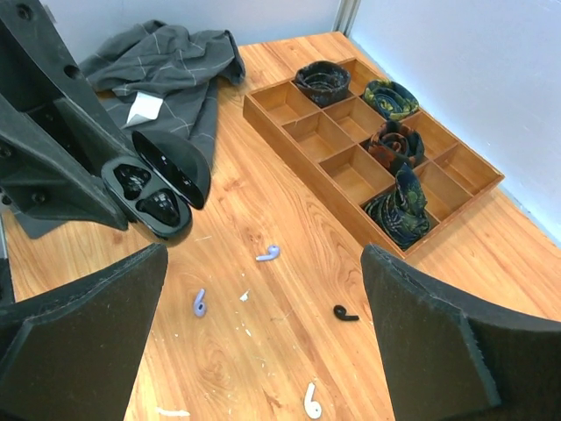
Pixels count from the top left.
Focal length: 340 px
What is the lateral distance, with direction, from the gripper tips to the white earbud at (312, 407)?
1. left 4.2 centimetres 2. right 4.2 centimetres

2

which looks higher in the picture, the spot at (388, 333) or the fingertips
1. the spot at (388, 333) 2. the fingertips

2

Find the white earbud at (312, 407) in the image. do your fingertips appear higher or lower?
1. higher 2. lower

1

